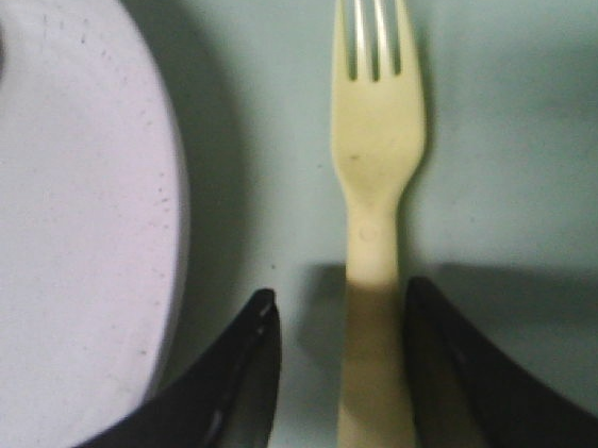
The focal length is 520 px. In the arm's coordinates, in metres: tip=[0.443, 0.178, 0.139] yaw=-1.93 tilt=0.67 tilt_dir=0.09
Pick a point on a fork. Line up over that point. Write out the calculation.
Fork: pixel (377, 102)
Where the gripper would land: (358, 323)
Error right in the picture ≈ 0.006 m
Error up in the picture ≈ 0.056 m
Picture right, in the arm's axes = (cos(yaw), sin(yaw)) = (cos(-1.93), sin(-1.93)) = (-0.352, -0.936)
Picture up, in the arm's axes = (-sin(yaw), cos(yaw)) = (0.936, -0.352)
Move = error right × picture right + error up × picture up = 0.006 × (-0.352, -0.936) + 0.056 × (0.936, -0.352) = (0.050, -0.025) m
Goal = tip + move = (0.443, 0.178) + (0.050, -0.025) = (0.493, 0.153) m
Length of the move = √(0.050² + (-0.025)²) = 0.056 m
Lined up to begin with (within 0.02 m)? 0.056 ≥ 0.02, so no
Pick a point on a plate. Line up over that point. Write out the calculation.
Plate: pixel (93, 213)
Where the gripper would land: (358, 323)
Error right in the picture ≈ -0.083 m
Error up in the picture ≈ 0.033 m
Picture right, in the arm's axes = (cos(yaw), sin(yaw)) = (cos(-1.93), sin(-1.93)) = (-0.352, -0.936)
Picture up, in the arm's axes = (-sin(yaw), cos(yaw)) = (0.936, -0.352)
Move = error right × picture right + error up × picture up = -0.083 × (-0.352, -0.936) + 0.033 × (0.936, -0.352) = (0.060, 0.066) m
Goal = tip + move = (0.443, 0.178) + (0.060, 0.066) = (0.503, 0.244) m
Length of the move = √(0.060² + 0.066²) = 0.089 m
Lined up to begin with (within 0.02 m)? 0.089 ≥ 0.02, so no
